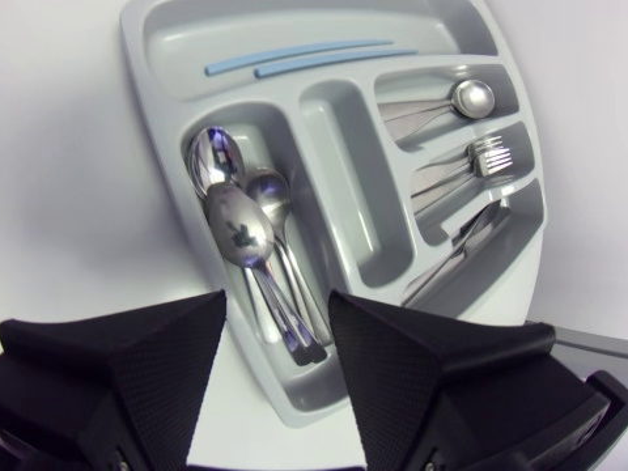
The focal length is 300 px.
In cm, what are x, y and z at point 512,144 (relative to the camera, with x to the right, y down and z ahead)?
(23.4, -10.0, 27.9)

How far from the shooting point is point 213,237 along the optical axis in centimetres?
14.8

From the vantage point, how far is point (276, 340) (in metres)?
0.184

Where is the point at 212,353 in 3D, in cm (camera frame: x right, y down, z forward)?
(-3.9, 4.7, 10.6)

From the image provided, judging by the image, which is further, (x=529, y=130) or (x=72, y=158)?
(x=529, y=130)

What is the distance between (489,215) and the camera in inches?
11.67

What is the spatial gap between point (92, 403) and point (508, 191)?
13.17 inches

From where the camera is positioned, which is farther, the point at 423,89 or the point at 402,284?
the point at 423,89

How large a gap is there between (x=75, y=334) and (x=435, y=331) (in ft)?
0.270

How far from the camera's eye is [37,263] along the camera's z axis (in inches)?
4.59

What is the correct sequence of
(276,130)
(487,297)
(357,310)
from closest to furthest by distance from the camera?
(357,310) → (276,130) → (487,297)

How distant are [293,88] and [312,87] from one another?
0.012 m

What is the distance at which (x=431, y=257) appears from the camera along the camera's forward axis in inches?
7.47

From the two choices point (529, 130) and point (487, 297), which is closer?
point (487, 297)

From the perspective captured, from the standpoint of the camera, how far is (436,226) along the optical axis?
21.8 cm

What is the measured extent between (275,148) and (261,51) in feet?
0.256

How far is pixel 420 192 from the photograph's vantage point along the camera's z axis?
24.2cm

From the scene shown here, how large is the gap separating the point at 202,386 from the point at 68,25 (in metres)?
0.234

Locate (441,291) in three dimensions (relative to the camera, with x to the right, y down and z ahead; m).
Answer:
(0.113, 0.050, 0.244)

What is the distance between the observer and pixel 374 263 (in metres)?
0.200

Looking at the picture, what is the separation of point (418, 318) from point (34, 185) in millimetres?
199

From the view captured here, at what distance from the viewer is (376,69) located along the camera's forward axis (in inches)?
6.44

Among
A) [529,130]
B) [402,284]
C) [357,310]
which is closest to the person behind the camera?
[357,310]
